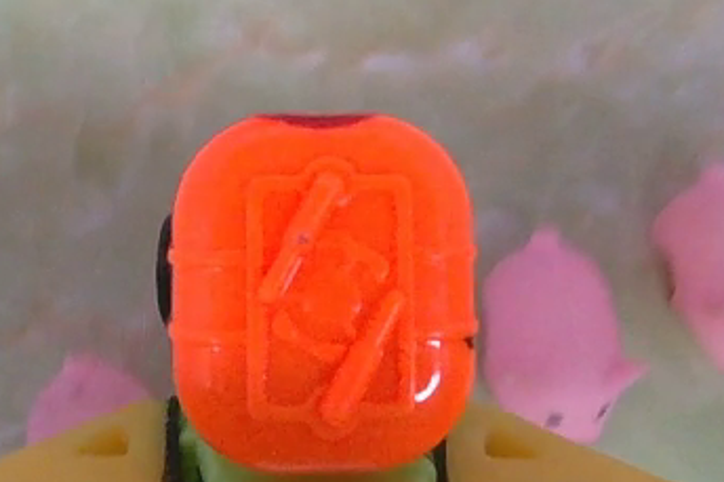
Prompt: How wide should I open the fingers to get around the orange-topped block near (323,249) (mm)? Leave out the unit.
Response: 24

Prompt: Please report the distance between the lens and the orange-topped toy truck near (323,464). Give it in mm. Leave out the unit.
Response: 65

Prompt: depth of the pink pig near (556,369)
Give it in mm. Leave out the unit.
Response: 183

